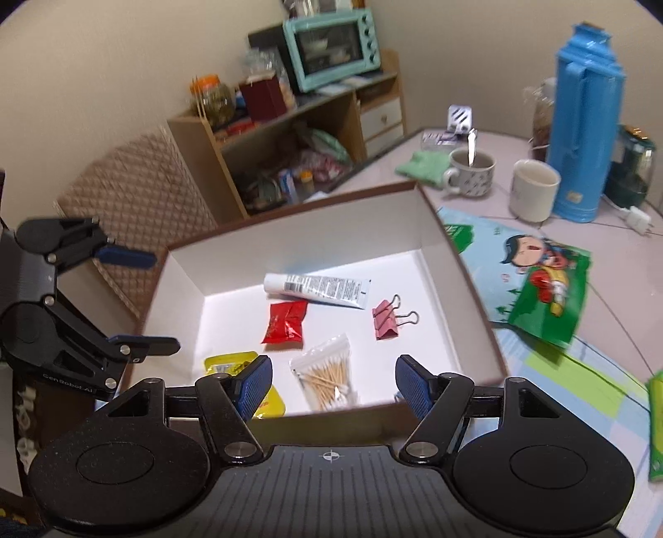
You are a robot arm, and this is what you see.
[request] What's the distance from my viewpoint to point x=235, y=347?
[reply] ~38.9 cm
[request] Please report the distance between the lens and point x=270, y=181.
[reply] ~108.9 cm
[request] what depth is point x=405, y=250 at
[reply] ~41.9 cm
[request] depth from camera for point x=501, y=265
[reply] ~32.2 cm
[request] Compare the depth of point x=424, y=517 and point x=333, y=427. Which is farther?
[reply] Point x=333, y=427
